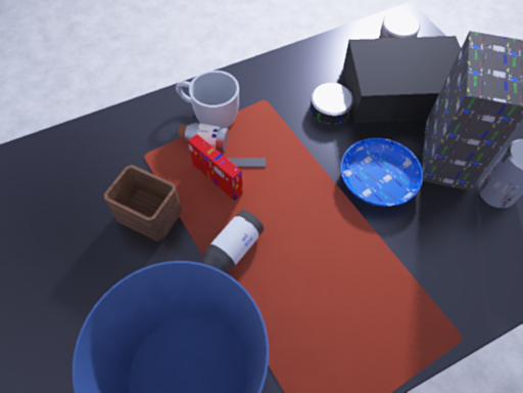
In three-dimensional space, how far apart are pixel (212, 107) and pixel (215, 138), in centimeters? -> 5.6
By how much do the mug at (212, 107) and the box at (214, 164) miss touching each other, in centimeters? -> 6.4
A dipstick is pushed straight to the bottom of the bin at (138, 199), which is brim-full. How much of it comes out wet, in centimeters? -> 7.1
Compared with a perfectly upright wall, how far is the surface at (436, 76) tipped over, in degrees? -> 90
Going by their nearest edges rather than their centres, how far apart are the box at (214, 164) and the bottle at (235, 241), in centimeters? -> 4.0
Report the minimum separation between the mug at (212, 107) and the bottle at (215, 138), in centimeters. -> 0.7
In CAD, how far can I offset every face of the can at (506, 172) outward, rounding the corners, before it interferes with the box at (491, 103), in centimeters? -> 1.5
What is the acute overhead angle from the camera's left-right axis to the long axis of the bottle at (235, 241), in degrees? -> 53
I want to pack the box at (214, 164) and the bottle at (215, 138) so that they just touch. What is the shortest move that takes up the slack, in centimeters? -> 1.6
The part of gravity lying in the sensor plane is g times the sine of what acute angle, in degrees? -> 31
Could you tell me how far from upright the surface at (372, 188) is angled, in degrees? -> 90
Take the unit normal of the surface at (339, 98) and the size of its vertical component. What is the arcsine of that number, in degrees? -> 90
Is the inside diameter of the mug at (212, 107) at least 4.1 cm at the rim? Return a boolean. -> True
